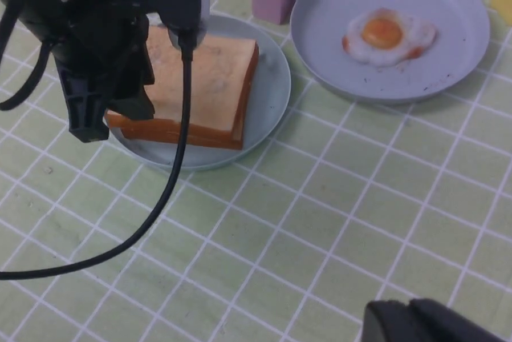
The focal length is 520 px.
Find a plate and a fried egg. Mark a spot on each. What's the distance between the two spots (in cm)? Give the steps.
Plate: pixel (411, 81), depth ≈ 49.5 cm
Fried egg: pixel (388, 37), depth ≈ 51.2 cm
Offset in the image plane ≈ 5.0 cm
Depth offset = 51.2 - 49.5 = 1.7 cm
Distance = √(offset in the image plane² + depth offset²) = √(5.0² + 1.7²) = 5.3 cm
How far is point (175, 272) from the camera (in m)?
0.441
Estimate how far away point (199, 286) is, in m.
0.433
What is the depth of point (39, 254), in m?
0.466
